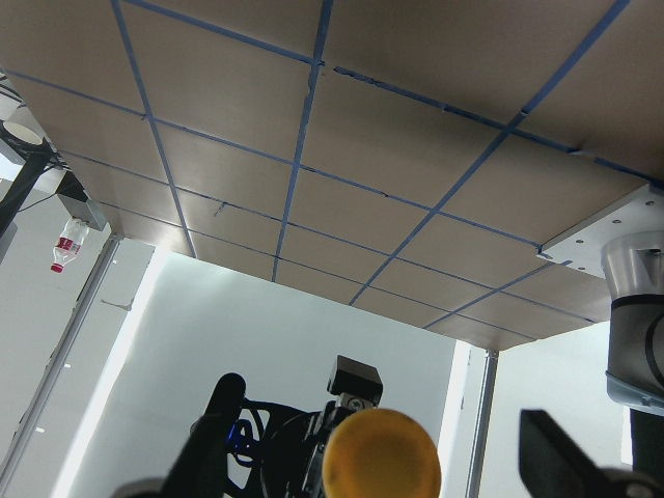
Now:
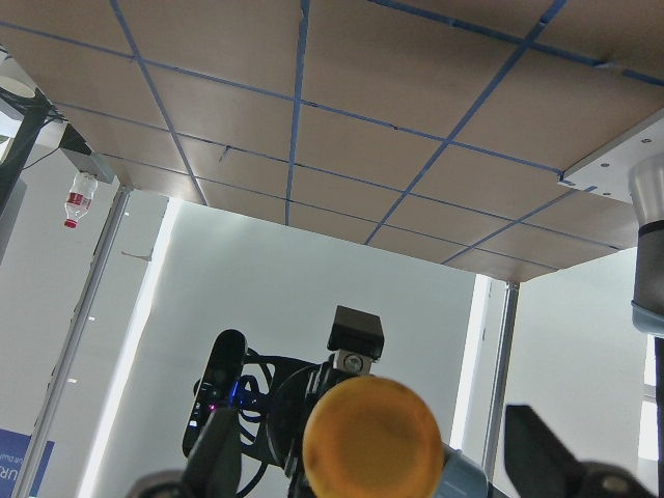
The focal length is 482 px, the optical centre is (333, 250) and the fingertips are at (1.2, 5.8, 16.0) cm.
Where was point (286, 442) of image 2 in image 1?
[281, 486]
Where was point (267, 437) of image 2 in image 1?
[260, 480]
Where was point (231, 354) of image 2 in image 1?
[232, 397]
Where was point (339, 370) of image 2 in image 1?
[346, 409]
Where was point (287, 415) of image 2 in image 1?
[281, 460]
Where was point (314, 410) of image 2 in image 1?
[332, 435]
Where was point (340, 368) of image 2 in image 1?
[346, 408]
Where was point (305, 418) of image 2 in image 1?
[305, 457]
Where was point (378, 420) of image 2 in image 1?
[389, 445]
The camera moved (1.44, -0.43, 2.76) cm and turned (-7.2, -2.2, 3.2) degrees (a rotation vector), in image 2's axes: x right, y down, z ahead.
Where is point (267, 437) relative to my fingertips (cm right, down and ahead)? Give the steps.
In image 1: (260, 480)
Lens distortion: small
Without the rotation = (260, 480) rotated by (7.2, 2.2, -3.2) degrees = (293, 412)
Parallax in x = 293 − 267 = 26 px
Pixels from centre = 293 − 333 = -40 px
Depth = (focal length × move right − pixels from centre × move ahead) ÷ parallax = (482 × 1.44 − (-40) × 2.76) ÷ 26 = (694.08 − (-110.4)) ÷ 26 = 804.48 ÷ 26 = 30.9 cm
Right of the camera = (x − centre x) × depth ÷ focal length = (267 − 333) × 30.9 ÷ 482 = -4.2 cm
Down from the camera = (y − centre y) × depth ÷ focal length = (437 − 250) × 30.9 ÷ 482 = 12.0 cm
From the fingertips = (right, down, depth) − fingertips = (-4.2, 12.0, 30.9) − (1.2, 5.8, 16.0) = (-5.4, 6.2, 14.9) cm
Would the fingertips close on that exact spot? no
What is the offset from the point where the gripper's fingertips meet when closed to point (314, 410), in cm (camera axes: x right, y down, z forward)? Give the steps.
In image 1: (332, 435)
Lens distortion: small
Without the rotation = (332, 435) rotated by (7.2, 2.2, -3.2) degrees = (359, 368)
Parallax in x = 359 − 314 = 45 px
Pixels from centre = 359 − 333 = 26 px
Depth = (focal length × move right − pixels from centre × move ahead) ÷ parallax = (482 × 1.44 − 26 × 2.76) ÷ 45 = (694.08 − 71.76) ÷ 45 = 622.32 ÷ 45 = 13.8 cm
Right of the camera = (x − centre x) × depth ÷ focal length = (314 − 333) × 13.8 ÷ 482 = -0.5 cm
Down from the camera = (y − centre y) × depth ÷ focal length = (410 − 250) × 13.8 ÷ 482 = 4.6 cm
From the fingertips = (right, down, depth) − fingertips = (-0.5, 4.6, 13.8) − (1.2, 5.8, 16.0) = (-1.7, -1.2, -2.2) cm
Would the fingertips close on that exact spot? maybe
